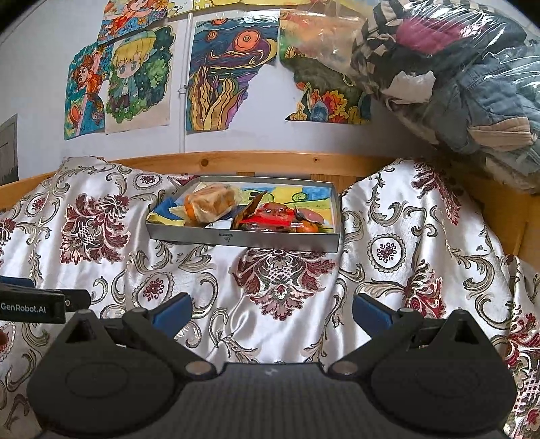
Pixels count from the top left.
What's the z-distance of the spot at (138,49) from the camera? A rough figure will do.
56 centimetres
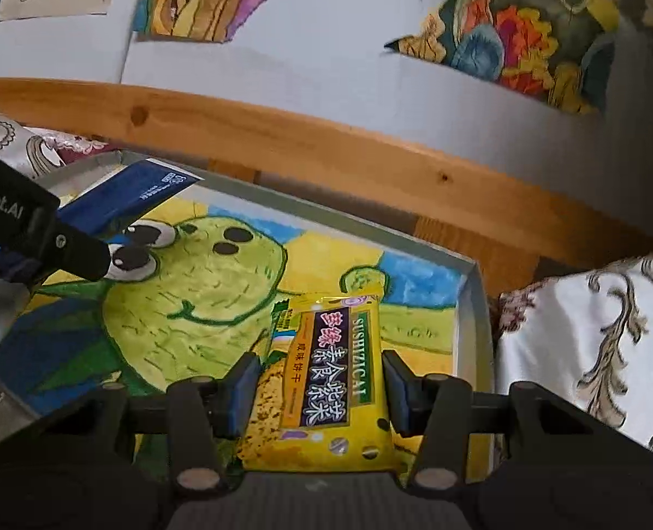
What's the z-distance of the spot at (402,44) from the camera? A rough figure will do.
35 centimetres
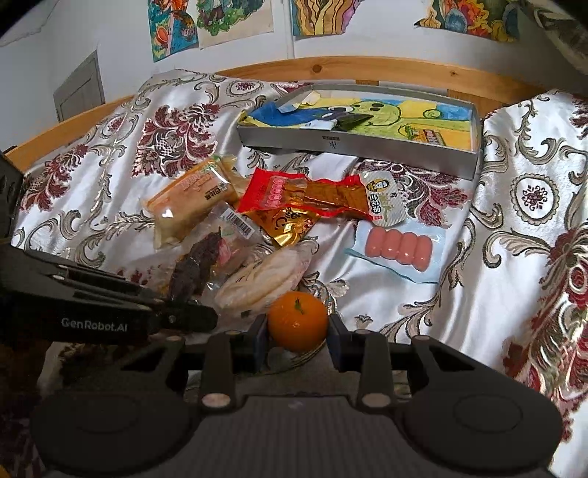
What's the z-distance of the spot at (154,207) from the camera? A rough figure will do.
28 centimetres
